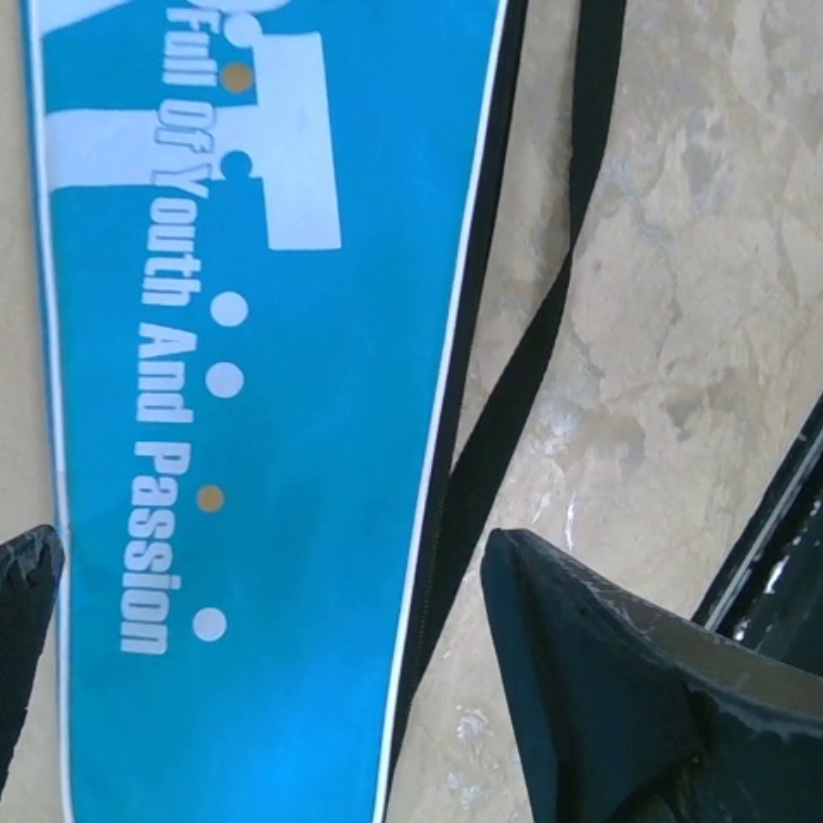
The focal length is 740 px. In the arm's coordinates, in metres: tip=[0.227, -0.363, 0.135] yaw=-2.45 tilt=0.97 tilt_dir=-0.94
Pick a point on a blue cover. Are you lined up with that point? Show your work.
Blue cover: pixel (257, 128)
Where the gripper would land, going straight down: (273, 538)
Offset right in the picture ≈ -0.008 m
Offset up in the picture ≈ 0.141 m
Picture right, in the arm's axes = (cos(yaw), sin(yaw)) = (cos(-2.45), sin(-2.45)) = (-0.770, -0.638)
Picture up, in the arm's axes = (-sin(yaw), cos(yaw)) = (0.638, -0.770)
Move = offset right * picture right + offset up * picture up = -0.008 * (-0.770, -0.638) + 0.141 * (0.638, -0.770) = (0.096, -0.103) m
Goal = tip + move = (0.227, -0.363) + (0.096, -0.103) = (0.323, -0.466) m
Distance to move = sqrt(0.096^2 + (-0.103)^2) = 0.141 m
Lined up (within 0.02 m)? 0.141 >= 0.02, so no
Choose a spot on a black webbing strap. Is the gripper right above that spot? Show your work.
Black webbing strap: pixel (480, 466)
Where the gripper would land, going straight down: (273, 538)
Offset right in the picture ≈ 0.079 m
Offset up in the picture ≈ 0.027 m
Picture right, in the arm's axes = (cos(yaw), sin(yaw)) = (cos(-2.45), sin(-2.45)) = (-0.770, -0.638)
Picture up, in the arm's axes = (-sin(yaw), cos(yaw)) = (0.638, -0.770)
Move = offset right * picture right + offset up * picture up = 0.079 * (-0.770, -0.638) + 0.027 * (0.638, -0.770) = (-0.044, -0.071) m
Goal = tip + move = (0.227, -0.363) + (-0.044, -0.071) = (0.183, -0.434) m
Distance to move = sqrt((-0.044)^2 + (-0.071)^2) = 0.084 m
Lined up (within 0.02 m)? 0.084 >= 0.02, so no
